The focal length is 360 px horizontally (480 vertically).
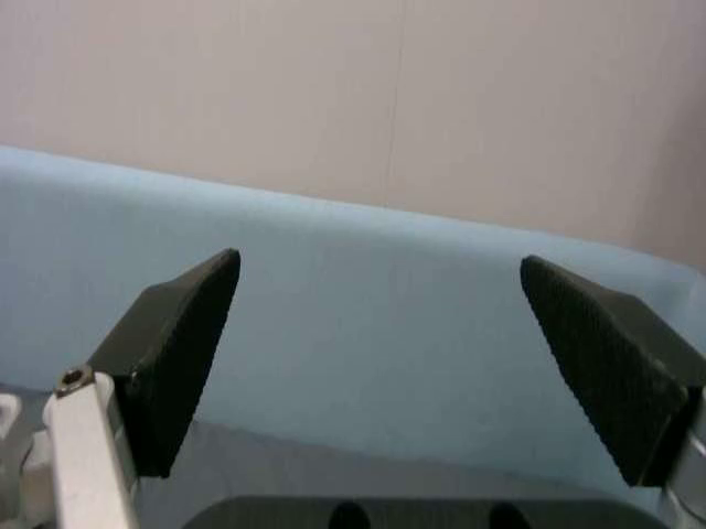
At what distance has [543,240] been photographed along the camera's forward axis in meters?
0.42

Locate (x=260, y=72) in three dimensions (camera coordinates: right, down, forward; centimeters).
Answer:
(-11.9, -19.6, 47.5)

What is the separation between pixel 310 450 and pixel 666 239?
1.710 ft

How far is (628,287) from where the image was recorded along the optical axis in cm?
42.1

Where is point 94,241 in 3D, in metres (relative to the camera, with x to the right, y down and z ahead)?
(-0.298, -0.022, 0.412)

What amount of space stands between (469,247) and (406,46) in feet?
0.71

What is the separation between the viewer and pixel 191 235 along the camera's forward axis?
1.328 feet

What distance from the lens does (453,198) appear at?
1.592ft

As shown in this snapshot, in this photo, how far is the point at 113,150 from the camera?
1.656 feet

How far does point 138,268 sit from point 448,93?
0.42 metres

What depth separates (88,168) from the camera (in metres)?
0.43

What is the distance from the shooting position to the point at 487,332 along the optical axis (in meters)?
0.40

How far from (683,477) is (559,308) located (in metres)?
0.04

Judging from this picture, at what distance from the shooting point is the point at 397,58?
1.518ft

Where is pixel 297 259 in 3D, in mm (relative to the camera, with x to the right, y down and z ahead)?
(-59, -6, 400)

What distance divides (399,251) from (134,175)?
0.32 metres

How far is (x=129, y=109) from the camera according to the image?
19.47 inches

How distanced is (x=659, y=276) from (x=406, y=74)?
13.61 inches
